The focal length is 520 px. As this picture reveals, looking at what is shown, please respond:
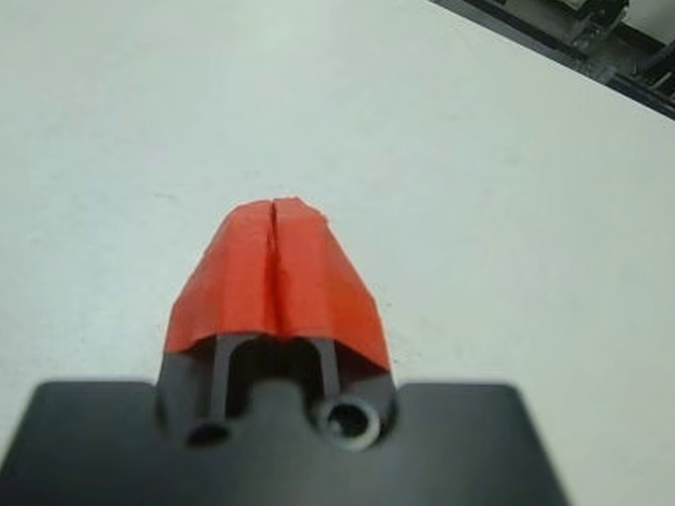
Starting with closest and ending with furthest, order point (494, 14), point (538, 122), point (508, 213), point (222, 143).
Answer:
point (222, 143), point (508, 213), point (538, 122), point (494, 14)

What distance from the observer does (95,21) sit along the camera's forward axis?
315 millimetres

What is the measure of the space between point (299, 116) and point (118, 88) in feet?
0.344

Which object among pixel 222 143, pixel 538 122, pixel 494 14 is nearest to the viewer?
pixel 222 143

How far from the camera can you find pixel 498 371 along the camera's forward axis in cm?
23.2

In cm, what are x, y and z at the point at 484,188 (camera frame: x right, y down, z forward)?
(8.6, -3.8, 32.7)

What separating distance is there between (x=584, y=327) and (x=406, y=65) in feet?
0.773

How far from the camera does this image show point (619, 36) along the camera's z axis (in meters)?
3.111

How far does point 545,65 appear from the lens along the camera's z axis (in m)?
0.496

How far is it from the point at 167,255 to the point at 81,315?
0.044 m

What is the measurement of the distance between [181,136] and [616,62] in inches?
122.72

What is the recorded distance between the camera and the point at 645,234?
0.350 m

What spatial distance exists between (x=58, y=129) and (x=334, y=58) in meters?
0.208

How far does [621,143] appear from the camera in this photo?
433 millimetres

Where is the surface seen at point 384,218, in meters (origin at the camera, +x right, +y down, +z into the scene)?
(0.023, -0.018, 0.277)

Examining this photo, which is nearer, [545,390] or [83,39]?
[545,390]

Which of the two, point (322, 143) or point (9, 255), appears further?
point (322, 143)

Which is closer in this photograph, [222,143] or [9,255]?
[9,255]

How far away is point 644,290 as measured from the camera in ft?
1.012

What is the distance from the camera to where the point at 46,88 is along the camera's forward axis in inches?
10.11

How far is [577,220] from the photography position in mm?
336

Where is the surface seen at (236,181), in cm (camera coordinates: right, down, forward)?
(-5.1, -3.6, 25.8)

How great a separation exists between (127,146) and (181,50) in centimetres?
10.7
